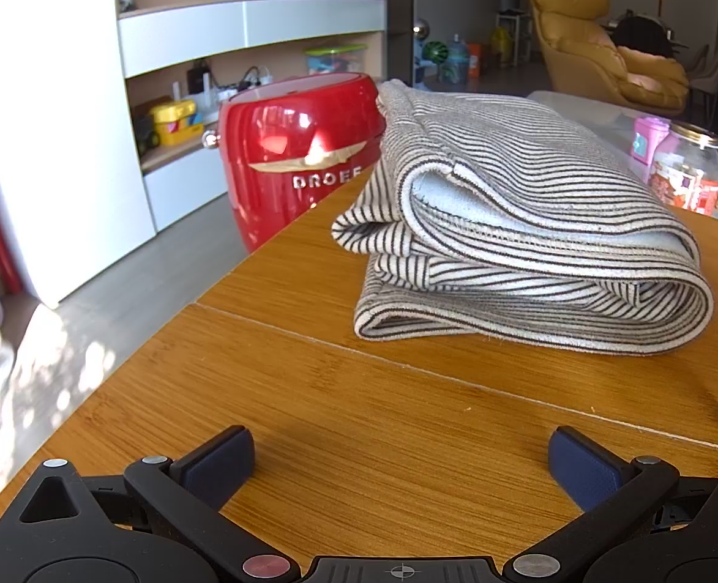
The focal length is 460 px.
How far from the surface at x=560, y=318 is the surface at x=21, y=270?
Best guess: 153.9 cm.

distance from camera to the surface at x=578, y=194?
17.2 cm.

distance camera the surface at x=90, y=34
That's 100.1 cm.

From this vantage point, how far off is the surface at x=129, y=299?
Roughly 118.9 cm.

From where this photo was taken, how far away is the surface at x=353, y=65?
Depth: 240.6 cm.

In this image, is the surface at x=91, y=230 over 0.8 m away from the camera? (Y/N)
Y

